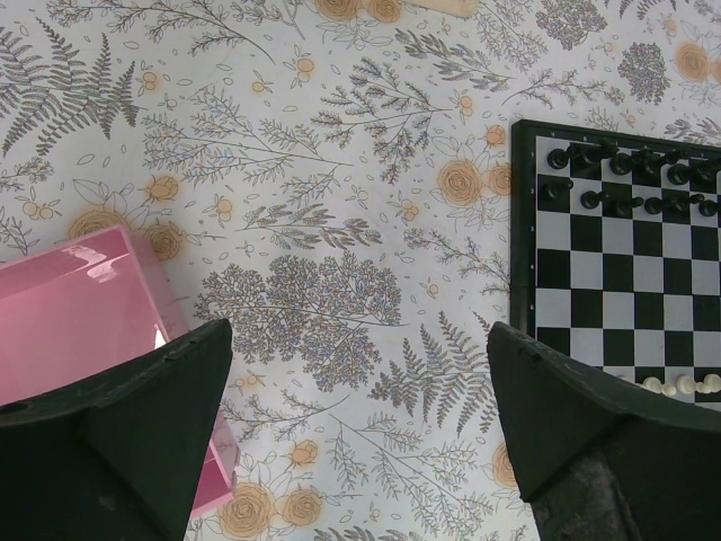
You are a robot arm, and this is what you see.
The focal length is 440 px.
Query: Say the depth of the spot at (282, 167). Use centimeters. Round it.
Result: 34
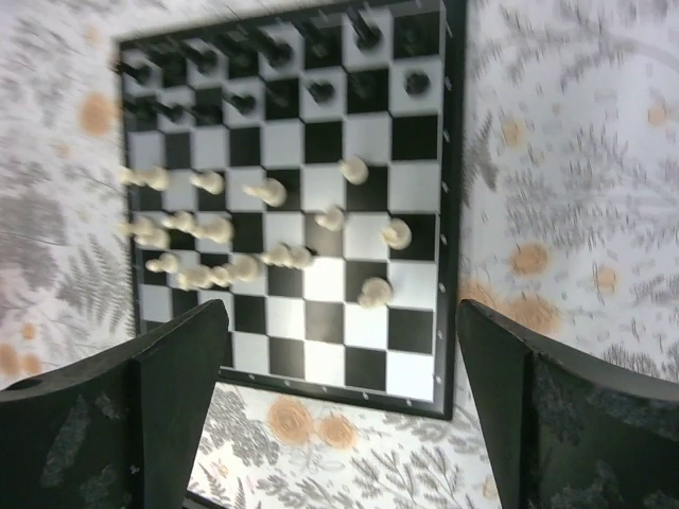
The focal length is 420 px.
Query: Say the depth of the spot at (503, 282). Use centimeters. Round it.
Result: 27
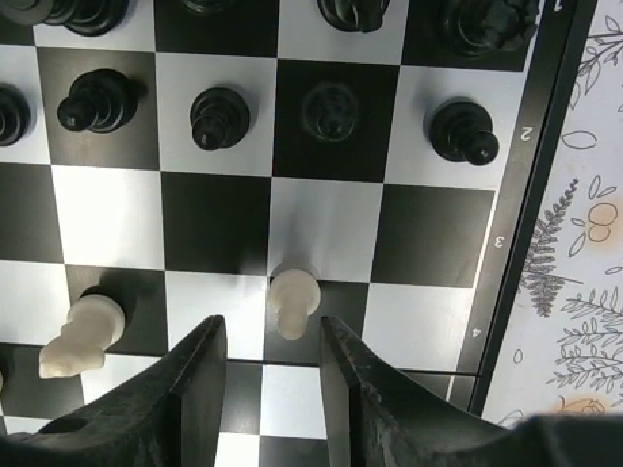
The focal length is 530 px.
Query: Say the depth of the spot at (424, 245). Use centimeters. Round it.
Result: 16
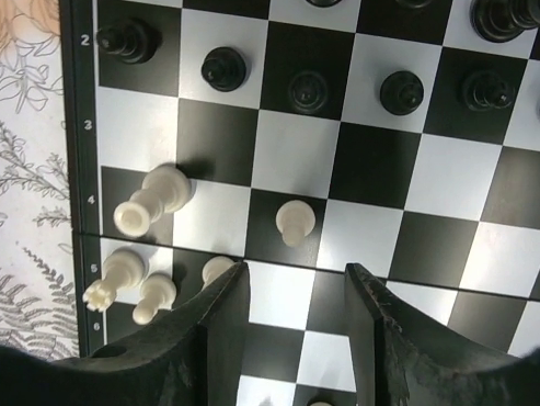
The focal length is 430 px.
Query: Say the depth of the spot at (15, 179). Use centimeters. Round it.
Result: 21
